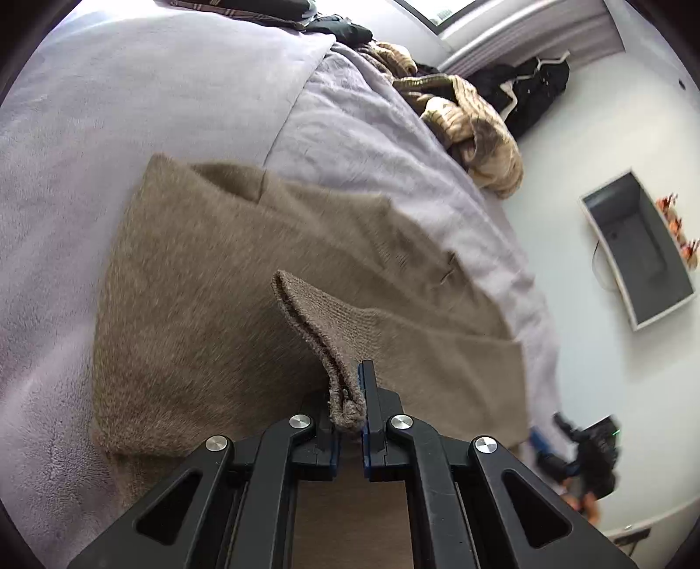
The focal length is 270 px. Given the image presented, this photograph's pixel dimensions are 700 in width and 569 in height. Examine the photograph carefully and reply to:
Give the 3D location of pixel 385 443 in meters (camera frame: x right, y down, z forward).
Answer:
(0.010, 0.045, 0.075)

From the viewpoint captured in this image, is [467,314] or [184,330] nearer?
[184,330]

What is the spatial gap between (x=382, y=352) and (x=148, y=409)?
0.14 m

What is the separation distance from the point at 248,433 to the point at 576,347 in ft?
4.66

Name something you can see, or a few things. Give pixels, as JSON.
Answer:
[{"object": "grey open box", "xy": [638, 248]}]

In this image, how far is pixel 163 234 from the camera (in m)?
0.10

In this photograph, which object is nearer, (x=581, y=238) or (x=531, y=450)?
(x=531, y=450)

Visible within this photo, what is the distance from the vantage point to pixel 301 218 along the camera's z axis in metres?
0.17

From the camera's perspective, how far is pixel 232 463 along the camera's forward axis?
0.06 m

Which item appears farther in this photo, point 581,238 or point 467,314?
point 581,238

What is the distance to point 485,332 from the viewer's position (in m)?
0.30

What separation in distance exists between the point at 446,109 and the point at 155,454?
0.75 metres

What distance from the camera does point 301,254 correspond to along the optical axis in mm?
155

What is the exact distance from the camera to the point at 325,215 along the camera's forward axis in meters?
0.19

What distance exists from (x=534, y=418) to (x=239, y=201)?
0.47m

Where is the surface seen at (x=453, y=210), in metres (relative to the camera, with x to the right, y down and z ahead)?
(0.144, -0.125, 0.354)

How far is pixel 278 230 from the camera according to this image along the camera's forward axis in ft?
0.50

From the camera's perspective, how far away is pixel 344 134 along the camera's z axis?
26.1cm
